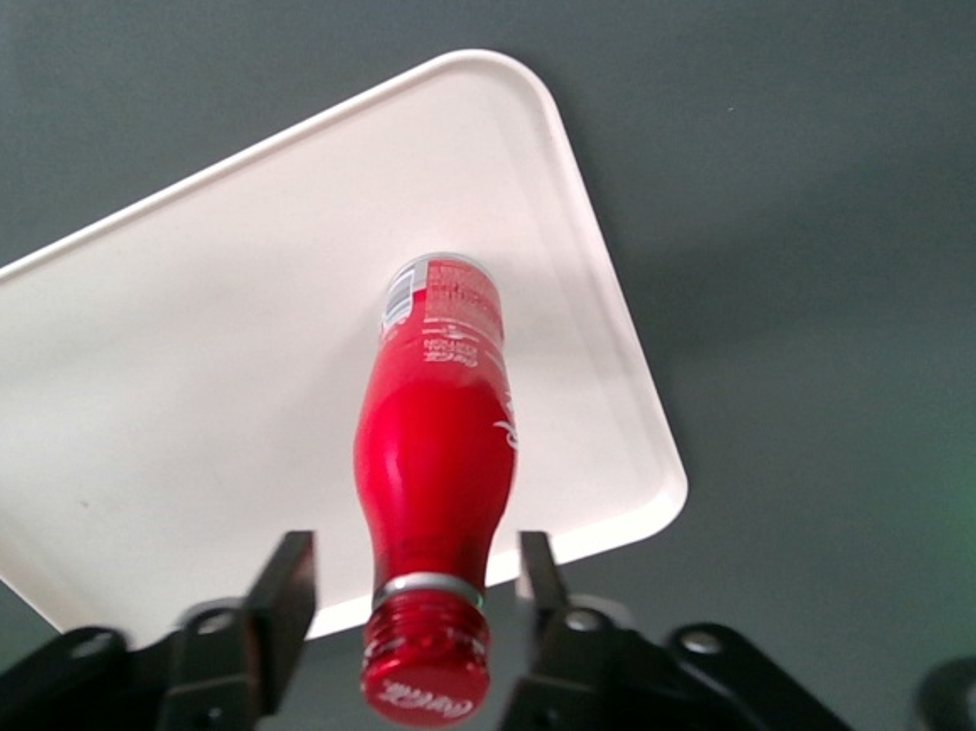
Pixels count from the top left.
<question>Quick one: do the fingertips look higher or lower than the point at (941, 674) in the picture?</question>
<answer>higher</answer>
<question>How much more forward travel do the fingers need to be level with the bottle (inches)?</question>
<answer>0.2 inches</answer>
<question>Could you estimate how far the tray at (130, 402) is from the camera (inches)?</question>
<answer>12.4 inches</answer>
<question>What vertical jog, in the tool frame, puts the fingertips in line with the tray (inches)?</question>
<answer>up: 0.1 inches</answer>
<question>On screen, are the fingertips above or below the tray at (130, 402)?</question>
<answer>below</answer>
